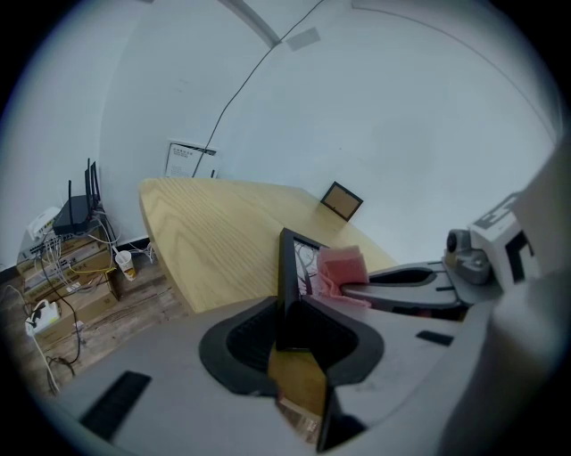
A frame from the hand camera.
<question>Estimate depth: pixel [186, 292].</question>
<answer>Roughly 0.079 m.</answer>
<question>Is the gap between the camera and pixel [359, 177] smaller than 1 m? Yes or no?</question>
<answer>Yes.</answer>
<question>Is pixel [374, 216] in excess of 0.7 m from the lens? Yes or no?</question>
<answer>No.</answer>
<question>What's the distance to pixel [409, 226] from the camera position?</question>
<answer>Roughly 0.440 m.</answer>
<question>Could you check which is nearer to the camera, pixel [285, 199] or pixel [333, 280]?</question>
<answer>Pixel [333, 280].</answer>
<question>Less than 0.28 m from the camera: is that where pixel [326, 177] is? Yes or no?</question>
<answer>No.</answer>
